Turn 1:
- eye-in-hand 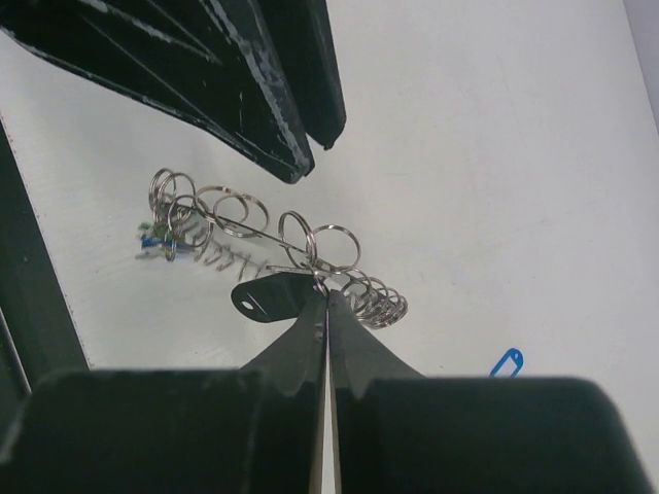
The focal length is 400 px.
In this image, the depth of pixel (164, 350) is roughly 10.9 in.
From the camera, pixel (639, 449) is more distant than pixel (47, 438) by 17.4 in.
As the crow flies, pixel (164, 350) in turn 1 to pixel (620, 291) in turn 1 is 20.0 in.
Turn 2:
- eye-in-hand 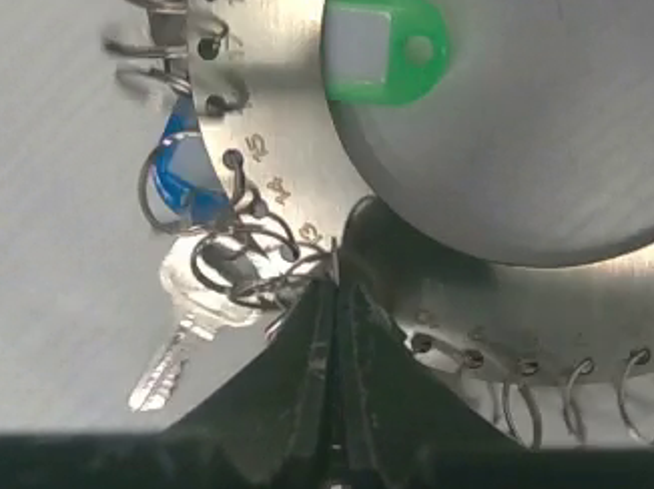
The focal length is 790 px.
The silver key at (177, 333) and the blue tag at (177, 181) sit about 1.5 in from each other.
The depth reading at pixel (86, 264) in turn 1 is 10.3 in.
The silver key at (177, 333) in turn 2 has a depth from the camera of 7.3 in.
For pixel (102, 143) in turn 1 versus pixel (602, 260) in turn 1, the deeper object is pixel (602, 260) in turn 1.
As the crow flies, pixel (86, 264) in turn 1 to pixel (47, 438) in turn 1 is 10.6 in.
